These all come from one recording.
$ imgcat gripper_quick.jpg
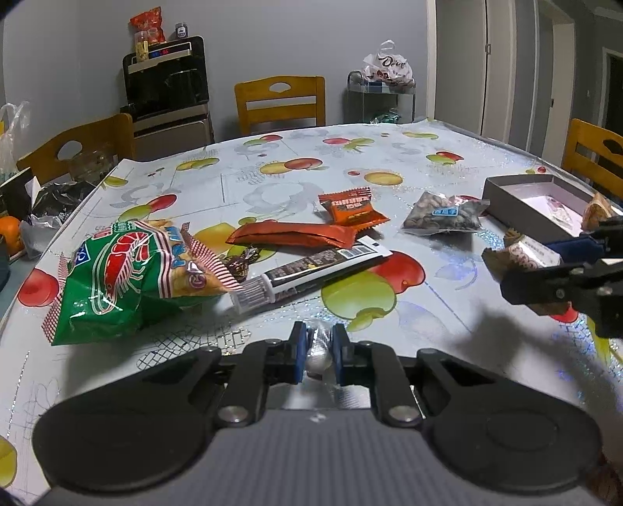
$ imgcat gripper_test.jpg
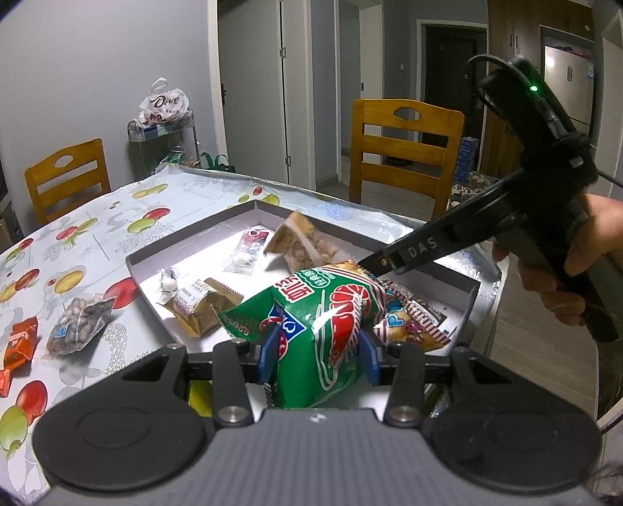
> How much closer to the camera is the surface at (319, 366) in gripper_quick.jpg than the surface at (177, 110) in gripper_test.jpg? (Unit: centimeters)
102.7 cm
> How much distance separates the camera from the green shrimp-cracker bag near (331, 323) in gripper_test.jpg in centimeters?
roughly 13.2 cm
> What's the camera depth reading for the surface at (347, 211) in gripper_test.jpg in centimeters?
roughly 37.2 cm
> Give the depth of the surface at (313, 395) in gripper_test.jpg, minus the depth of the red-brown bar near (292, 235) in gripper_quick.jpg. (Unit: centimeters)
-12.7 cm
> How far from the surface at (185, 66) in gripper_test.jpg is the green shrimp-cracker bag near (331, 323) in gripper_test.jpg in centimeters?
roughly 178.3 cm
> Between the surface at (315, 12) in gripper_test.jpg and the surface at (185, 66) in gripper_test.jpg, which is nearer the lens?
the surface at (185, 66) in gripper_test.jpg
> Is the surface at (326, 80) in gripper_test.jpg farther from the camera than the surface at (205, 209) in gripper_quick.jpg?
yes
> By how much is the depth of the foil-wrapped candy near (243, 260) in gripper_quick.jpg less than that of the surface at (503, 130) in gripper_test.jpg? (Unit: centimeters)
227.8 cm
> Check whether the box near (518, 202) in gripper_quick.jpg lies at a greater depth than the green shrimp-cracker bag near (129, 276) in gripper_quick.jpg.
yes
